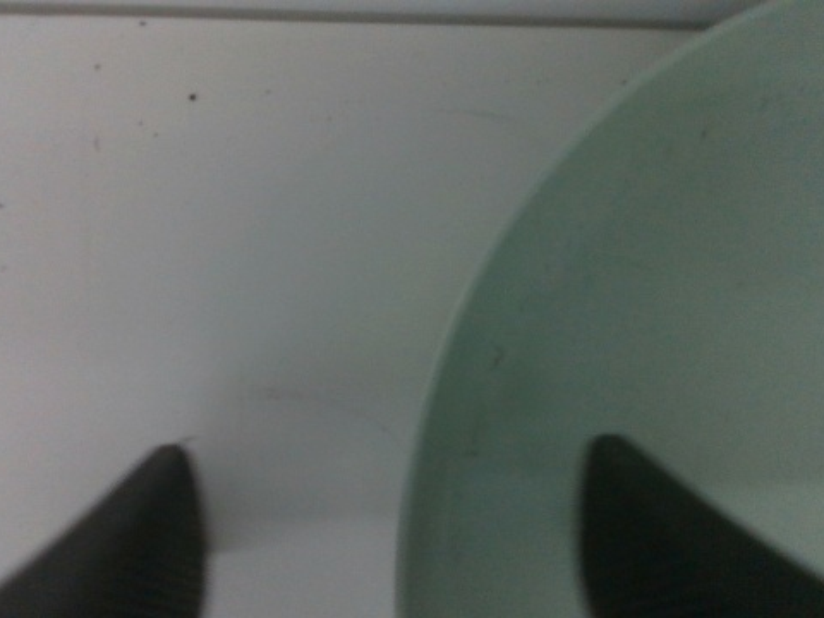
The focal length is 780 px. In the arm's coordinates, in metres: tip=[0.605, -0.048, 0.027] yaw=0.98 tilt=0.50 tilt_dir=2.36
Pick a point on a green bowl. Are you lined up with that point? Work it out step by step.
Green bowl: pixel (690, 309)
Going straight down, the gripper lands at: (385, 488)
Gap right in the picture ~ 0.057 m
Gap up in the picture ~ 0.028 m
Picture right, in the arm's axes = (cos(yaw), sin(yaw)) = (cos(0.98), sin(0.98)) = (0.557, 0.830)
Picture up, in the arm's axes = (-sin(yaw), cos(yaw)) = (-0.830, 0.557)
Move = gap right * picture right + gap up * picture up = 0.057 * (0.557, 0.830) + 0.028 * (-0.830, 0.557) = (0.009, 0.063) m
Goal = tip + move = (0.605, -0.048) + (0.009, 0.063) = (0.614, 0.015) m
Distance to move = sqrt(0.009**2 + 0.063**2) = 0.064 m
Lined up (within 0.02 m)? 0.064 >= 0.02, so no
